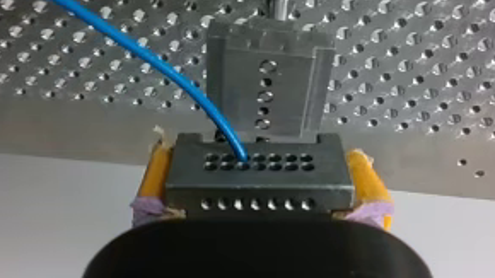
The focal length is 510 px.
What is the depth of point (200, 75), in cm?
33.0
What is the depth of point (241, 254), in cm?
7.8
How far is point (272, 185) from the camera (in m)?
0.108
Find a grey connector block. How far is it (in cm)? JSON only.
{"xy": [270, 60], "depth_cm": 17.2}
